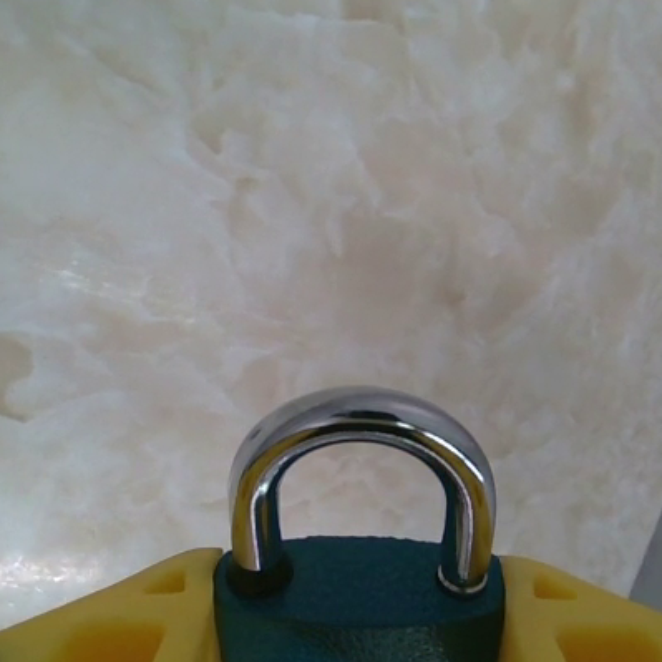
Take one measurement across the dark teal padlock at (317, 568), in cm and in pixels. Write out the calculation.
True size: about 3.7 cm
Opposite edges: (218, 568), (500, 568)
Size in the image = 500 - 218 = 282 px
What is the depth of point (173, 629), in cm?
7.0
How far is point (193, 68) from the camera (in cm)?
21.6
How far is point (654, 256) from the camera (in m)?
0.46
